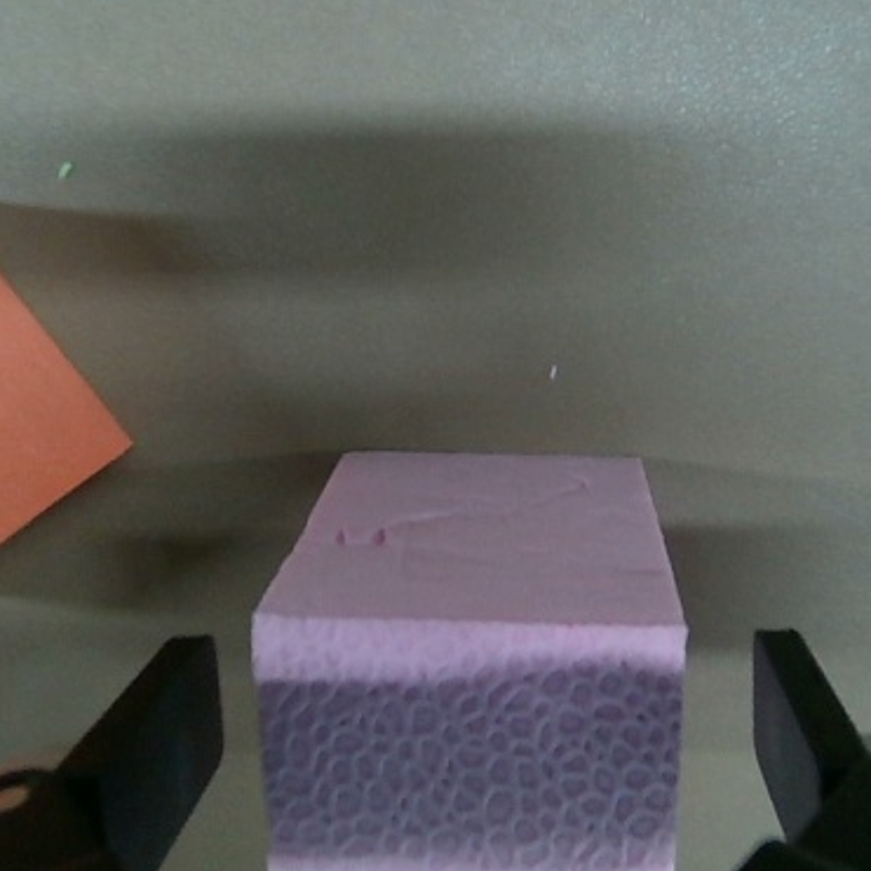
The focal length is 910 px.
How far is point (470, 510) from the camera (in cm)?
16.1
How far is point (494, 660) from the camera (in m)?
0.125
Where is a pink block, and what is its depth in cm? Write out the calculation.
Pixel: (473, 632)
Edges: (254, 663), (684, 663)
Apparent size = 684 - 254 = 430 px
Physical size ≈ 6.0 cm
Depth = focal length × physical size / apparent size = 910 × 6.0 / 430 = 12.7 cm
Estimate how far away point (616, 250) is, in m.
0.177
